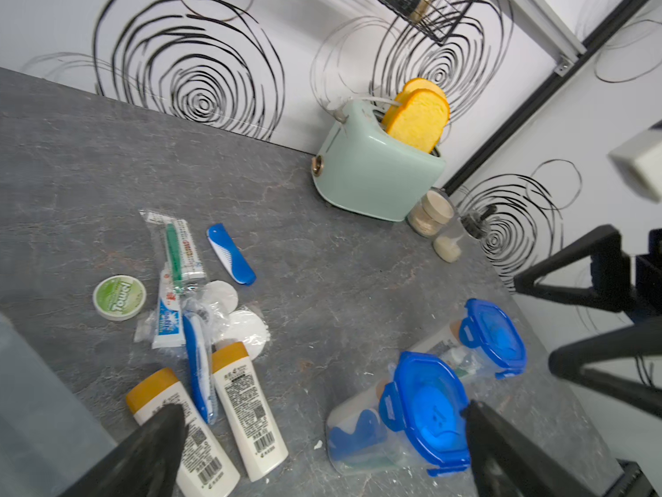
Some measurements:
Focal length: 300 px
Tell me the distance from the camera to the blue lid seen at 424,401. [cm]
24.9
For alignment with the blue lid seen at 424,401, would you move the gripper left or right?
right
